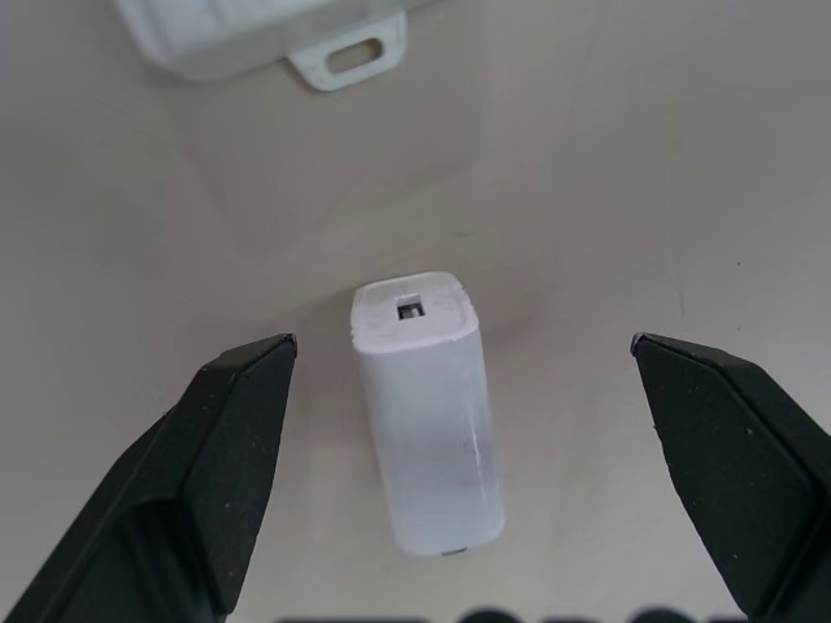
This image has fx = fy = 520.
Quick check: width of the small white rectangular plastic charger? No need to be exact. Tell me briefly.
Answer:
About 2cm across.
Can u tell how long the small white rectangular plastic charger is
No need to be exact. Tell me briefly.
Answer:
Looks like 6cm.
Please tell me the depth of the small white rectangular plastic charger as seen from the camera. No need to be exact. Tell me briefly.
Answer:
The small white rectangular plastic charger sits about 9cm away.
